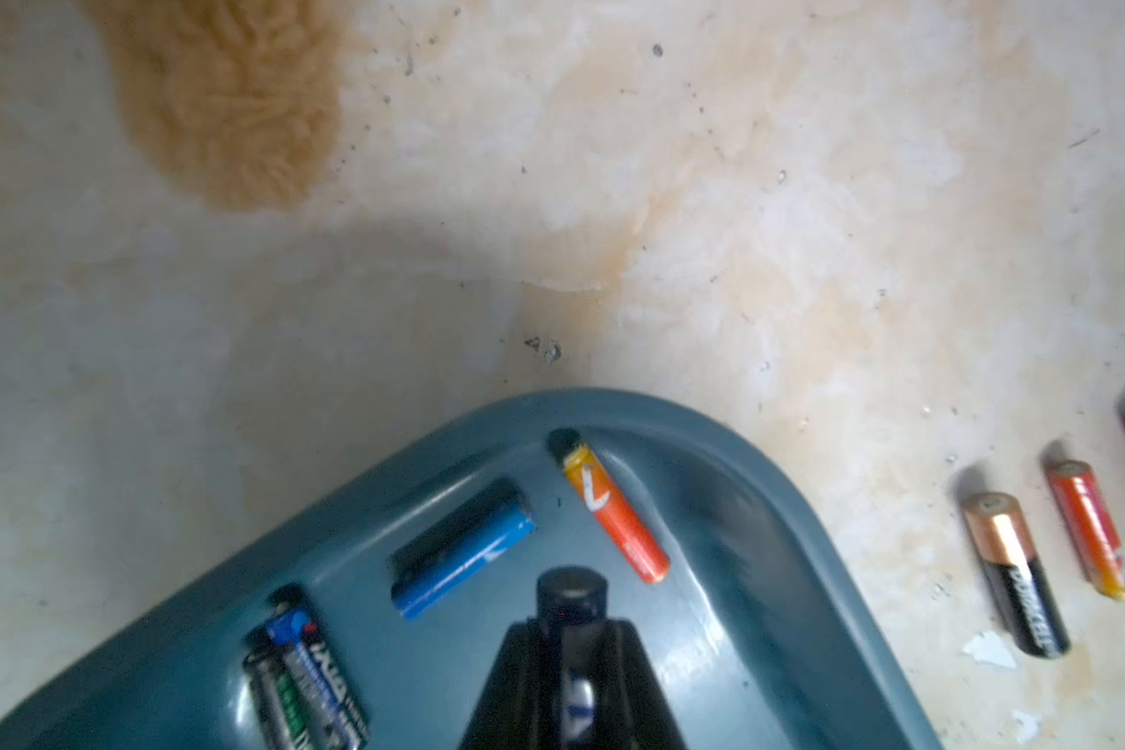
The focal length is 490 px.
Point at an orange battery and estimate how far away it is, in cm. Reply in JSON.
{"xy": [588, 477], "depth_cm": 13.5}
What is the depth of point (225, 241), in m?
0.133
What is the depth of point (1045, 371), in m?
0.160
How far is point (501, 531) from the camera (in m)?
0.132
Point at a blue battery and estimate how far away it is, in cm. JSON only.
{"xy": [496, 534], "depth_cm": 13.1}
